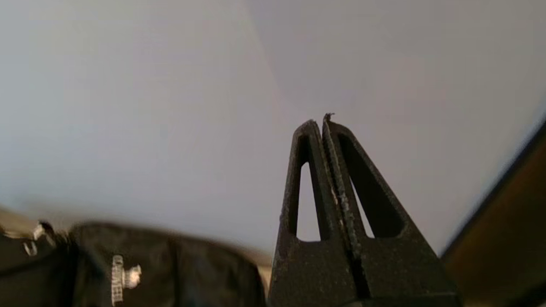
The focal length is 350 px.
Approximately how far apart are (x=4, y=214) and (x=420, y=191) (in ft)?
3.112

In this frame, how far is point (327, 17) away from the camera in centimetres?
38.5

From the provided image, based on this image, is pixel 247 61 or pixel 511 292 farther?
pixel 511 292

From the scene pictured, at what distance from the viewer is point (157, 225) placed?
0.767m

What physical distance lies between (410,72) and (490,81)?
95mm

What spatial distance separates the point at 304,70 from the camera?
437mm

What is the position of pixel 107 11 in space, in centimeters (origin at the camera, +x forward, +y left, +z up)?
(41.8, 20.1, 17.2)

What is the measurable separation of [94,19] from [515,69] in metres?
0.507

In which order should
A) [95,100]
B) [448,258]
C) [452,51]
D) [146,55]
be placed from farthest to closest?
1. [448,258]
2. [95,100]
3. [146,55]
4. [452,51]

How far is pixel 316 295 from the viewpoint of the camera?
74mm

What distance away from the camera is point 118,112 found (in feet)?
1.762

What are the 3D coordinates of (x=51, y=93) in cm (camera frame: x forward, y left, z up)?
(52.9, 33.8, 9.3)

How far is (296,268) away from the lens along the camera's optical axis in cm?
8.0

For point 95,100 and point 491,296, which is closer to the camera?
point 95,100

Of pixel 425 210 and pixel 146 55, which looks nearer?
pixel 146 55

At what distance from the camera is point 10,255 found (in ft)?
2.189

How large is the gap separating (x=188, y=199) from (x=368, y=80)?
0.413 meters

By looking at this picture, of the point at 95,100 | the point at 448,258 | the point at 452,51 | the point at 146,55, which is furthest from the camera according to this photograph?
the point at 448,258

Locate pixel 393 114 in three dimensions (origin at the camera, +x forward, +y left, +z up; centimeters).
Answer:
(46.5, -16.1, 5.2)

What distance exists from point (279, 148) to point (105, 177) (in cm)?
35.7

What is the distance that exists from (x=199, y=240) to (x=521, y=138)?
2.058 ft

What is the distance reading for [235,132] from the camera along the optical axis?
53.0 centimetres

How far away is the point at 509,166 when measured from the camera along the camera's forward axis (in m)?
0.501
